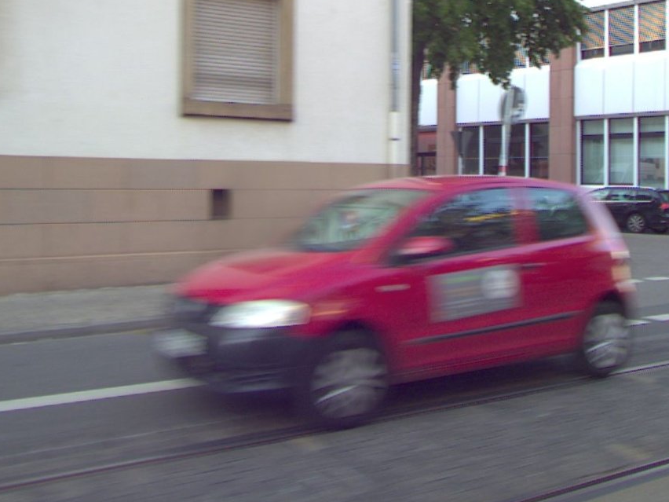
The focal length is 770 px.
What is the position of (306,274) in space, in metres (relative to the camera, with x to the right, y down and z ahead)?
(-0.19, 0.14, 5.12)

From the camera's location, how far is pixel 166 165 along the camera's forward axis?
1049cm

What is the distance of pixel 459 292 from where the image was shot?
17.5 feet

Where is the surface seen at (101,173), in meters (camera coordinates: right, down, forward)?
(-3.05, -0.98, 10.02)

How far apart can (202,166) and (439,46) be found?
8.47m

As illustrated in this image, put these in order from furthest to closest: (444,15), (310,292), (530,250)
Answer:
(444,15) > (530,250) > (310,292)

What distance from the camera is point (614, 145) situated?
30.1 metres

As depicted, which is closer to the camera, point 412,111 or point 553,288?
point 553,288

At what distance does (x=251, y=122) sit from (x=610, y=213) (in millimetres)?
6131

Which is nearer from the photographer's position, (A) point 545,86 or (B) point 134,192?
(B) point 134,192

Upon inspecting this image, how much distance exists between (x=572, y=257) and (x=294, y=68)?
257 inches

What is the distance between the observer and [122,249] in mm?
10260

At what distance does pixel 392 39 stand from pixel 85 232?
5.63m

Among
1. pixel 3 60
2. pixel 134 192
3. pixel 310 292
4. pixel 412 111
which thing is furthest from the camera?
pixel 412 111

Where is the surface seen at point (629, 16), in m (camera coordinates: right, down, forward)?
(11.16, -8.54, 28.86)

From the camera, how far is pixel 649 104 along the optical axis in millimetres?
28416

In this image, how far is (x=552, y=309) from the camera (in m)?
5.81

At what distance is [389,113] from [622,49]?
2043 centimetres

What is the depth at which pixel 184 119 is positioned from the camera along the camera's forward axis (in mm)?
10553

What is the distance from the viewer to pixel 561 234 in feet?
19.6

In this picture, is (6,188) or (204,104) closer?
(6,188)

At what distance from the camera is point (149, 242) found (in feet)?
34.3

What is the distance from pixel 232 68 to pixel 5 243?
3.90m
